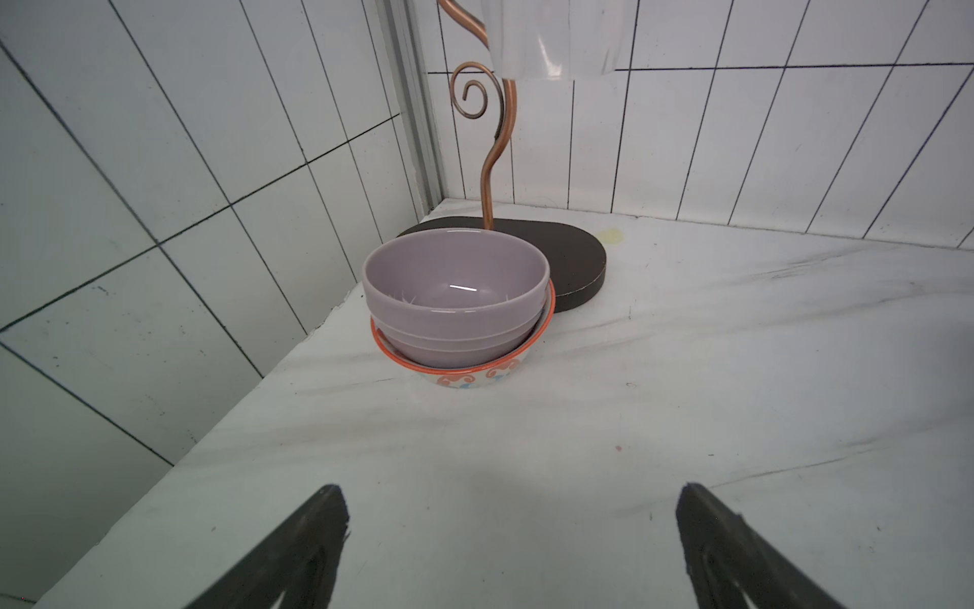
**The orange-rimmed patterned bowl at (475, 376) is to the right of the end effector, true? (Y/N)**
N

**The purple bowl at (455, 295) is to the right of the end effector, true? (Y/N)**
N

**Distance from the jaw tips to the purple bowl at (455, 295) along the approach axis in cm?**
17.1 cm

**Depth of the orange-rimmed patterned bowl at (475, 376) from the viewer in cm?**
19.4 cm

